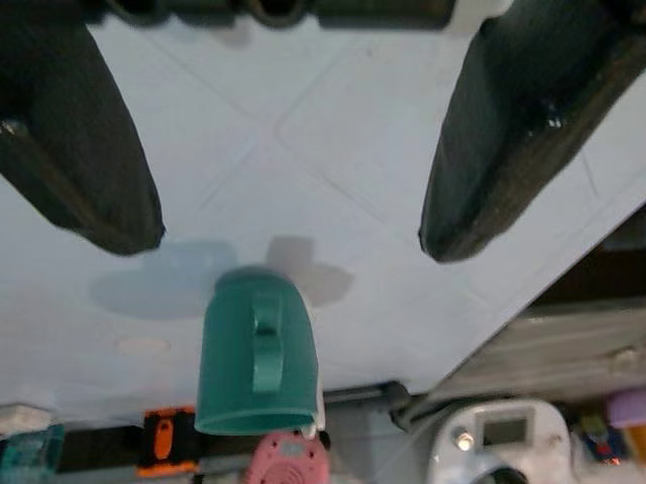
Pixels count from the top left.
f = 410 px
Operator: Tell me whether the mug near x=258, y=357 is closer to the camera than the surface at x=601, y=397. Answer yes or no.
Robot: yes
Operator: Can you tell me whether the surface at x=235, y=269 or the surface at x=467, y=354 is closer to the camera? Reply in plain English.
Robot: It's the surface at x=235, y=269.
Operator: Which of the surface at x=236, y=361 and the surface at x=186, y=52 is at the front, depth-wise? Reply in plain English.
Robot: Should be the surface at x=186, y=52.
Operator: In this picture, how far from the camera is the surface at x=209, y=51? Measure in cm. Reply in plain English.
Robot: Somewhere near 14.8 cm.
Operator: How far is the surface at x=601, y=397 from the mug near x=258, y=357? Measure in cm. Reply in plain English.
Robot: Close to 110.8 cm.
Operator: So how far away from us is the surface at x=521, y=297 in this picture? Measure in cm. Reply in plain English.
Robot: It's about 39.9 cm away.
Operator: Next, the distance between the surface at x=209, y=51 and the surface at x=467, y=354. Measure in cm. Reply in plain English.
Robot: I'd say 52.1 cm.
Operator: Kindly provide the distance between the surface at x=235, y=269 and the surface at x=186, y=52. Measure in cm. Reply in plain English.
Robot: Close to 16.2 cm.
